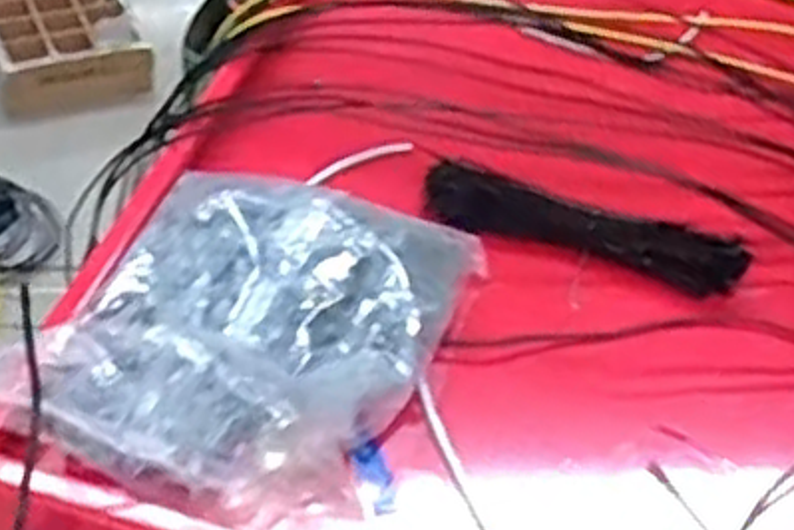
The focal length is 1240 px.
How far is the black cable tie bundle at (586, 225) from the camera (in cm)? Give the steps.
Edge pixels: (423, 186), (745, 275)
Actual size ≈ 20.1 cm
Apparent size = √((745 − 423)² + (275 − 186)²) = 334 px
Distance from the camera = focal length × actual size / apparent size = 1240 × 20.1 / 334 = 74.6 cm
